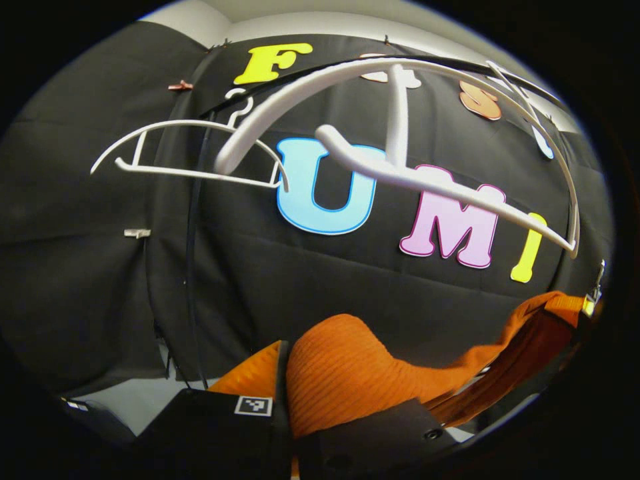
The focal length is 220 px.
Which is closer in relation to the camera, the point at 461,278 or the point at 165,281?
the point at 461,278

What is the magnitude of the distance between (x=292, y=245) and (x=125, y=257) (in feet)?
1.965

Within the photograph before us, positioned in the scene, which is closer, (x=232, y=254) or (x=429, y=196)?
(x=429, y=196)

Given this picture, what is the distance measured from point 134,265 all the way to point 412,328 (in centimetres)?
98.3

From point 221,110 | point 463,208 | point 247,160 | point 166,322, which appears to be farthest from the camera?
point 166,322

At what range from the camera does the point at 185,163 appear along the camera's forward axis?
0.580 m

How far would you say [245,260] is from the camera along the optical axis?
1.963 ft

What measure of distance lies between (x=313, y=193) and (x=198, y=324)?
71.0 cm

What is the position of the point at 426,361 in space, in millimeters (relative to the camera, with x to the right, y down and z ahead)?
(403, 485, 581)

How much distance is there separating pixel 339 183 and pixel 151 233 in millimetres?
684

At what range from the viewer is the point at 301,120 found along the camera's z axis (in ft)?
1.743

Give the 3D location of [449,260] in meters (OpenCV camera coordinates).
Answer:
(0.370, 0.062, 0.526)

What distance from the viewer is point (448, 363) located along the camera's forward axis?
1.865 ft

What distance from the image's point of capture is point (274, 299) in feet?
1.999

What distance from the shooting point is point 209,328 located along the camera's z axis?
688mm

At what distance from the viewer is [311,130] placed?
533 millimetres

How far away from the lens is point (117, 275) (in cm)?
47.4

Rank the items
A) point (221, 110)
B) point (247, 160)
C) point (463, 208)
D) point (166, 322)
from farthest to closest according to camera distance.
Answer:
point (166, 322), point (247, 160), point (463, 208), point (221, 110)

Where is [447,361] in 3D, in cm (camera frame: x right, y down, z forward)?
(50.2, 50.3, 56.8)

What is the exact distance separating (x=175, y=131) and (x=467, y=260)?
108.2 centimetres

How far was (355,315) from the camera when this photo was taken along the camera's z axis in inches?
23.07

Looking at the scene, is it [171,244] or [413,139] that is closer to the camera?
[413,139]

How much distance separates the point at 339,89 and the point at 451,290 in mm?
767
